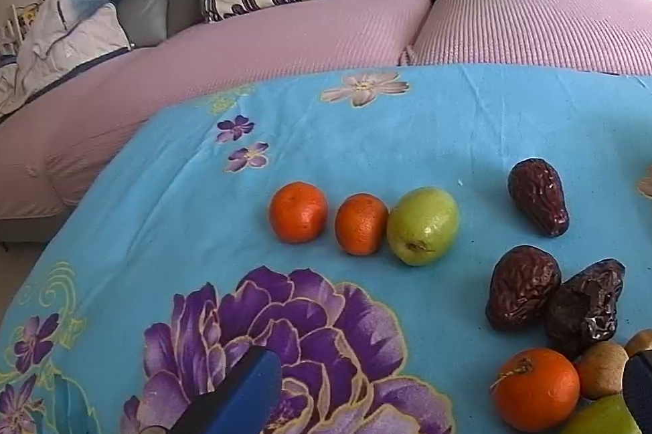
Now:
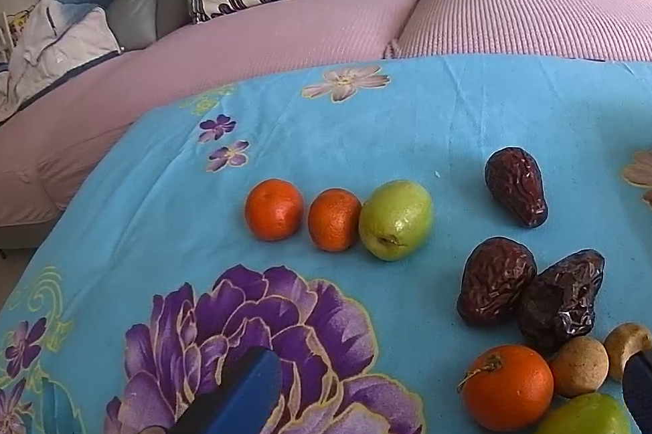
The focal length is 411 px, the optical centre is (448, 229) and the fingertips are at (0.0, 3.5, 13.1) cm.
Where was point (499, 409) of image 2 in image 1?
[528, 410]
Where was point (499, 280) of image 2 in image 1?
[528, 287]
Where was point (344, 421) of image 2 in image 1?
[374, 422]
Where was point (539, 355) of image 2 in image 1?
[566, 358]
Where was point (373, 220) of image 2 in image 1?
[402, 226]
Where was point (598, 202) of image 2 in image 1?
[615, 213]
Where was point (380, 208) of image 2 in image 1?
[409, 214]
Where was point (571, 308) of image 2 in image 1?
[597, 314]
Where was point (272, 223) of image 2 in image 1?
[297, 225]
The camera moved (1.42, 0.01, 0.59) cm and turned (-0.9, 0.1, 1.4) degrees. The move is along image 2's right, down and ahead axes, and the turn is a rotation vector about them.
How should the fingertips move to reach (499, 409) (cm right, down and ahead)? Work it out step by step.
Same point in image 1: (528, 410)
Lens distortion: too large to triangulate
Estimated depth ≈ 14.0 cm
Right of the camera ≈ 1.9 cm
Down from the camera ≈ 6.6 cm
Offset = (right, down, depth) − fingertips = (1.9, 6.6, 14.0) − (0.0, 3.5, 13.1) = (1.9, 3.1, 0.9) cm
If I closed now, would that point be between the fingertips? no
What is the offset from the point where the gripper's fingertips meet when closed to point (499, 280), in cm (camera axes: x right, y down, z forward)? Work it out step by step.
Same point in image 1: (528, 287)
Lens distortion: small
Corrected for the turn = (528, 287) rotated by (0.9, -0.1, -1.4) degrees = (528, 278)
Parallax in x = 528 − 499 = 29 px
Pixels from centre = 528 − 448 = 80 px
Depth = (focal length × move right − pixels from centre × move ahead) ÷ parallax = (411 × 1.42 − 80 × 0.59) ÷ 29 = (583.62 − 47.2) ÷ 29 = 536.42 ÷ 29 = 18.5 cm
Right of the camera = (x − centre x) × depth ÷ focal length = (499 − 448) × 18.5 ÷ 411 = 2.3 cm
Down from the camera = (y − centre y) × depth ÷ focal length = (280 − 229) × 18.5 ÷ 411 = 2.3 cm
Offset = (right, down, depth) − fingertips = (2.3, 2.3, 18.5) − (0.0, 3.5, 13.1) = (2.3, -1.2, 5.4) cm
If I closed now, would that point be between the fingertips? no
